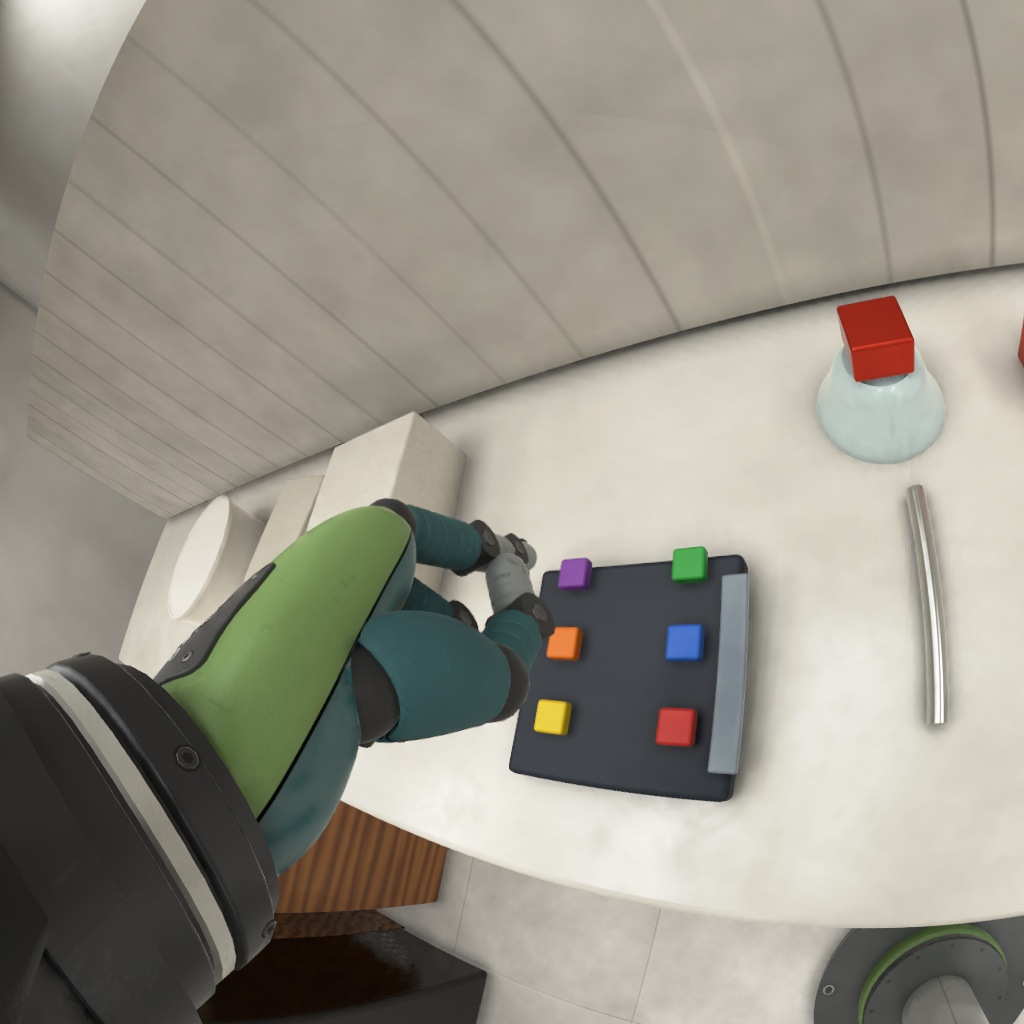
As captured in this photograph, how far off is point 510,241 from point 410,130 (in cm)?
14.8

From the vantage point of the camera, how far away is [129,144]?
338mm

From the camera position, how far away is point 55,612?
1.510 metres

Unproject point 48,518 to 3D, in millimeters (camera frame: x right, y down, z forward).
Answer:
(-1972, 28, 1533)

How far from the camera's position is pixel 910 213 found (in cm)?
29.8

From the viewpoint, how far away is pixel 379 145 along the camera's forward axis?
14.30 inches

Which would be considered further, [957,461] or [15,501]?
[15,501]

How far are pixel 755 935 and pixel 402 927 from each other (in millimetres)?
1115

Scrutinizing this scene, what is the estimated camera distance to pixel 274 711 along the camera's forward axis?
0.070m

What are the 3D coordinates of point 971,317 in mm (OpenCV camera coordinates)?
(426, -180, 311)

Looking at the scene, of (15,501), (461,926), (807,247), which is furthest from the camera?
(15,501)

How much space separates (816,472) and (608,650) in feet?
0.728

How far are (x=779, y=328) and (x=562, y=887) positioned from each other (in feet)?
4.512

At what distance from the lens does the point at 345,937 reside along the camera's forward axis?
1080mm

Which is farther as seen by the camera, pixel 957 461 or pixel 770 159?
pixel 770 159

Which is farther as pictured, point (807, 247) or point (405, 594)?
point (807, 247)

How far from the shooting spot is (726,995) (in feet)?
2.386

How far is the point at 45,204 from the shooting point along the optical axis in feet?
3.206

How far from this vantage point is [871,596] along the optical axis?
29.5cm

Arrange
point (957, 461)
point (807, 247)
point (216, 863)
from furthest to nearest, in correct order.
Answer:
point (807, 247), point (957, 461), point (216, 863)

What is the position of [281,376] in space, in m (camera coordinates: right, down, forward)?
(-0.353, -0.207, 0.706)

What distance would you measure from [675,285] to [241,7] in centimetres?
48.8

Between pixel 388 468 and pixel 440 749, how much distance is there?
0.980ft
